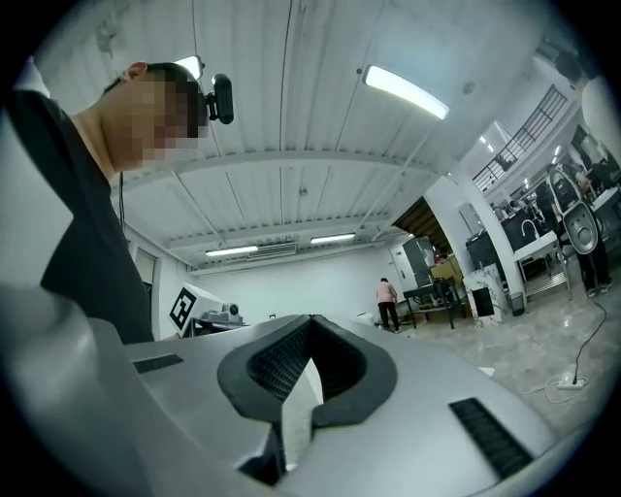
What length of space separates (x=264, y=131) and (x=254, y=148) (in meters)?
0.24

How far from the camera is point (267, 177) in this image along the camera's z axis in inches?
75.68

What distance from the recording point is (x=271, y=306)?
3873mm

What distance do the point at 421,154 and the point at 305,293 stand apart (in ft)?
13.91

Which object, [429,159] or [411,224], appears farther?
[411,224]

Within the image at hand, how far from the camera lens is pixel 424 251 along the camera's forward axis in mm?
3085

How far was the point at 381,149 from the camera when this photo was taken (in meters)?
1.81

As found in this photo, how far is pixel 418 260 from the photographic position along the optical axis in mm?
3174

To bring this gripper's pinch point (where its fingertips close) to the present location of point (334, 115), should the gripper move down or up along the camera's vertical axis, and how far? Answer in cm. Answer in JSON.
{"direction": "up", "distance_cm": 149.0}

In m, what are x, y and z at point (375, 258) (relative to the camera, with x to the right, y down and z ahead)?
(2.201, 0.452, 4.831)

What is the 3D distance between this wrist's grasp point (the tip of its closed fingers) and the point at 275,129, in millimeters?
1834

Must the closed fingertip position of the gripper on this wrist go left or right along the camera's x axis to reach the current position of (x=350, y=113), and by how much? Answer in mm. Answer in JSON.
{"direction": "right", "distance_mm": 446}

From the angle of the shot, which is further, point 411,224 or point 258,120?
point 411,224

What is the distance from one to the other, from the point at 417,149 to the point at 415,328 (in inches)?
132.58

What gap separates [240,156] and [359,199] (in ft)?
7.69

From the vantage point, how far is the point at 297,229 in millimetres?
3153

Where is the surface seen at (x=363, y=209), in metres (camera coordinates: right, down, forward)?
(1.229, -0.864, 3.311)

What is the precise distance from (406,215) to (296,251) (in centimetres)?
340.2

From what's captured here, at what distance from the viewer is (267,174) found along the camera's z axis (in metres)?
1.87

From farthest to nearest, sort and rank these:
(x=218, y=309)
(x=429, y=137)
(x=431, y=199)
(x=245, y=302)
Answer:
(x=245, y=302) → (x=431, y=199) → (x=429, y=137) → (x=218, y=309)

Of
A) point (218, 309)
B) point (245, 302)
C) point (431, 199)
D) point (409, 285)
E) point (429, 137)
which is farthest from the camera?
point (409, 285)

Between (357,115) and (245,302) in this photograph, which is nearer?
(357,115)

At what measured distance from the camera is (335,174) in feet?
7.05

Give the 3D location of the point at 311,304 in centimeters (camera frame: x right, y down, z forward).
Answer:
(1.4, 168.3, 403.1)

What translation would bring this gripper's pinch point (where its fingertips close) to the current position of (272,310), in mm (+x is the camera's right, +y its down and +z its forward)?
(-1091, 1753, 3729)

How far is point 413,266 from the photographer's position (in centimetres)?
333.7

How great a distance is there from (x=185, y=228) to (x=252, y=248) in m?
1.46
